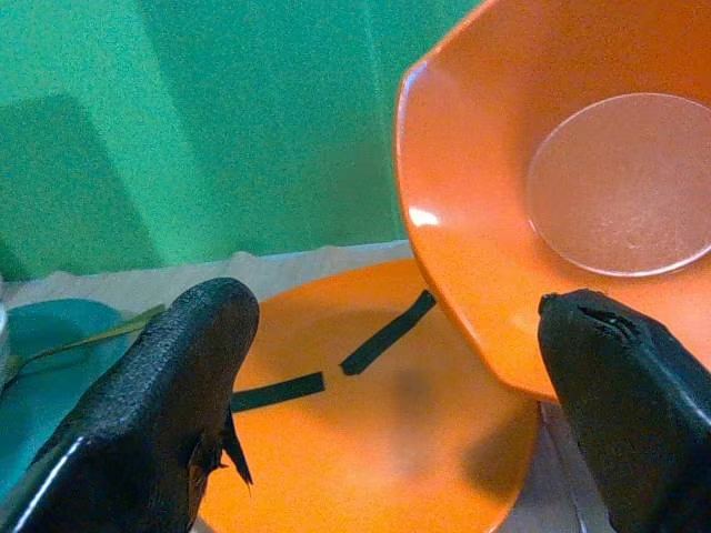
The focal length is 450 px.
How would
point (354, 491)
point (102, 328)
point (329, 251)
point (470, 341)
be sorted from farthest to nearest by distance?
1. point (329, 251)
2. point (102, 328)
3. point (354, 491)
4. point (470, 341)

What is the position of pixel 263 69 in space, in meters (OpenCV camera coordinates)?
(-0.072, -0.149, 0.342)

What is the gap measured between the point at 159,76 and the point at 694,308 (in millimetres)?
379

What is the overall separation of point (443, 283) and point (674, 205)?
0.343 ft

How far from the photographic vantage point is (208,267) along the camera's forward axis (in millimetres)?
444

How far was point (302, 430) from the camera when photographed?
0.245 metres

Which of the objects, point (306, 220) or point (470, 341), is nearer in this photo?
point (470, 341)

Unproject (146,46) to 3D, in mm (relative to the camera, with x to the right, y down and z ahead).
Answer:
(-164, -169, 345)

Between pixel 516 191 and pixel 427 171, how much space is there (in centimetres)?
4.7

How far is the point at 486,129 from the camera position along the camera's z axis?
22.6cm

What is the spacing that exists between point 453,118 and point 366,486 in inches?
7.19

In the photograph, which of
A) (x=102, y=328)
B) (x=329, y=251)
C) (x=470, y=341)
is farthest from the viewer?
(x=329, y=251)

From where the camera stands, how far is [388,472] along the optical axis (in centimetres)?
21.7

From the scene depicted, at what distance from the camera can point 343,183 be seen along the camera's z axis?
38.6cm

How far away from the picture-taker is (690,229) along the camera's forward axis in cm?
18.7

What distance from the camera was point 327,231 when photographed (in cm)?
41.4

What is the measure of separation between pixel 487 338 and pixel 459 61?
13.2 cm

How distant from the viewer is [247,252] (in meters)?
0.438

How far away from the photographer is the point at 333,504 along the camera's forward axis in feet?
0.681

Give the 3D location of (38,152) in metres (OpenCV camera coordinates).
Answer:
(-0.289, -0.102, 0.405)

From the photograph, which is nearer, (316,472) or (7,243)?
(316,472)

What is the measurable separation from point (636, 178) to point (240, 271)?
1.077 feet

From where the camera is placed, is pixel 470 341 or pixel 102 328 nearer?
pixel 470 341
